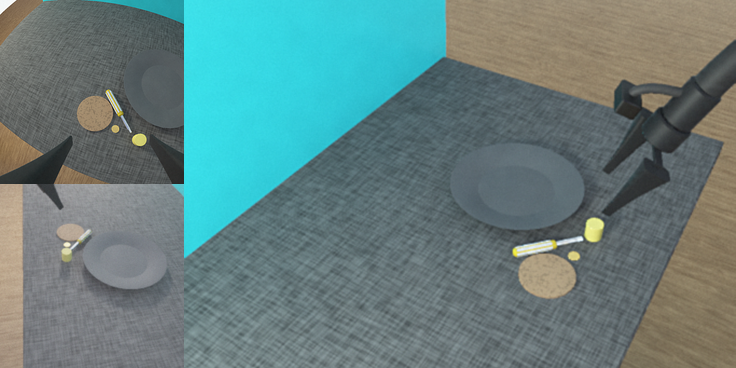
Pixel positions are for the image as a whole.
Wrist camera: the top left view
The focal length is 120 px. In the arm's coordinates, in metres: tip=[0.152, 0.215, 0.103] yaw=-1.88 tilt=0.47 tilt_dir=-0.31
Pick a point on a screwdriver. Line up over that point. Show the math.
Screwdriver: at (117, 108)
Spot straight below the gripper: (110, 140)
Gap right in the picture ≈ 0.019 m
Gap up in the picture ≈ 0.079 m
Picture right, in the arm's axes = (cos(yaw), sin(yaw)) = (cos(-1.88), sin(-1.88)) = (-0.304, -0.953)
Picture up, in the arm's axes = (-sin(yaw), cos(yaw)) = (0.953, -0.304)
Move = gap right * picture right + gap up * picture up = 0.019 * (-0.304, -0.953) + 0.079 * (0.953, -0.304) = (0.070, -0.042) m
New position = tip + move = (0.152, 0.215) + (0.070, -0.042) = (0.222, 0.173) m
Length of the move = sqrt(0.070^2 + (-0.042)^2) = 0.082 m
Lined up before the move (within 0.02 m)? 0.082 >= 0.02, so no
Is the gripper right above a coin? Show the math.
Coin: at (115, 128)
Spot straight below the gripper: (110, 140)
Gap right in the picture ≈ 0.013 m
Gap up in the picture ≈ 0.028 m
Picture right, in the arm's axes = (cos(yaw), sin(yaw)) = (cos(-1.88), sin(-1.88)) = (-0.304, -0.953)
Picture up, in the arm's axes = (-sin(yaw), cos(yaw)) = (0.953, -0.304)
Move = gap right * picture right + gap up * picture up = 0.013 * (-0.304, -0.953) + 0.028 * (0.953, -0.304) = (0.023, -0.021) m
New position = tip + move = (0.152, 0.215) + (0.023, -0.021) = (0.175, 0.194) m
Length of the move = sqrt(0.023^2 + (-0.021)^2) = 0.031 m
Lined up (within 0.02 m)? 0.031 >= 0.02, so no
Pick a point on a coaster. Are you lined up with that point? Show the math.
Coaster: at (94, 113)
Spot straight below the gripper: (110, 140)
Gap right in the picture ≈ -0.040 m
Gap up in the picture ≈ 0.069 m
Picture right, in the arm's axes = (cos(yaw), sin(yaw)) = (cos(-1.88), sin(-1.88)) = (-0.304, -0.953)
Picture up, in the arm's axes = (-sin(yaw), cos(yaw)) = (0.953, -0.304)
Move = gap right * picture right + gap up * picture up = -0.040 * (-0.304, -0.953) + 0.069 * (0.953, -0.304) = (0.078, 0.017) m
New position = tip + move = (0.152, 0.215) + (0.078, 0.017) = (0.230, 0.232) m
Length of the move = sqrt(0.078^2 + 0.017^2) = 0.080 m
Lined up (within 0.02 m)? 0.080 >= 0.02, so no
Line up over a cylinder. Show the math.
Cylinder: at (139, 140)
Spot straight below the gripper: (110, 140)
Gap right in the picture ≈ 0.067 m
Gap up in the picture ≈ -0.003 m
Picture right, in the arm's axes = (cos(yaw), sin(yaw)) = (cos(-1.88), sin(-1.88)) = (-0.304, -0.953)
Picture up, in the arm's axes = (-sin(yaw), cos(yaw)) = (0.953, -0.304)
Move = gap right * picture right + gap up * picture up = 0.067 * (-0.304, -0.953) + (-0.003) * (0.953, -0.304) = (-0.023, -0.063) m
New position = tip + move = (0.152, 0.215) + (-0.023, -0.063) = (0.129, 0.152) m
Length of the move = sqrt((-0.023)^2 + (-0.063)^2) = 0.067 m
Lined up before the move (within 0.02 m)? 0.067 >= 0.02, so no
